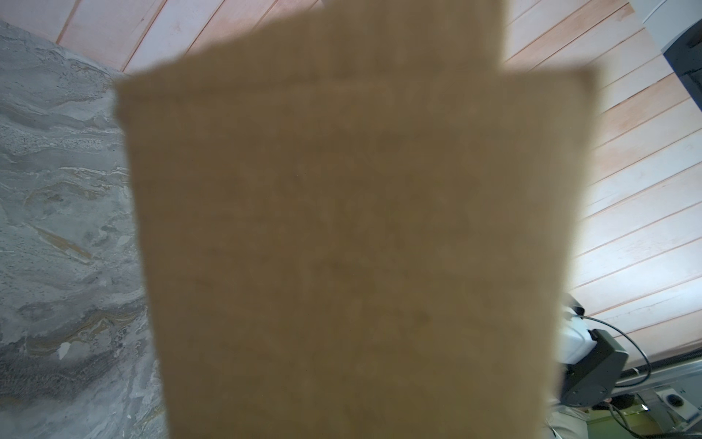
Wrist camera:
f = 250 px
**Which has the larger depth value, point x=604, y=80 or point x=124, y=364?**
point x=604, y=80

**Tell me the distance from the viewpoint to point x=138, y=336. (Unit: centimetres)**
26.0 cm

**nearer the camera? point x=88, y=299 or point x=57, y=407**
point x=57, y=407

**Camera distance of point x=505, y=76? (Unit: centimetres)**
4.1 cm

**What's the range from the camera to point x=593, y=200? (Unit: centimetres)**
67.0 cm

